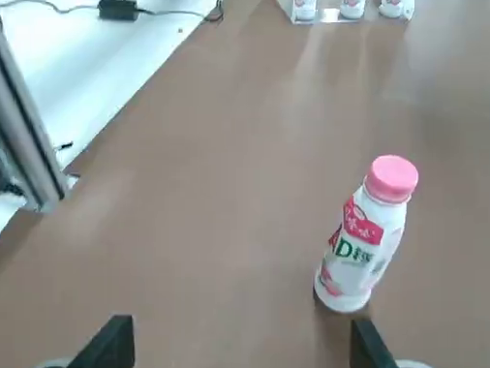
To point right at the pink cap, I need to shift 0.111 m right and 0.051 m up.
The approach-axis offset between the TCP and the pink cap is 0.158 m.
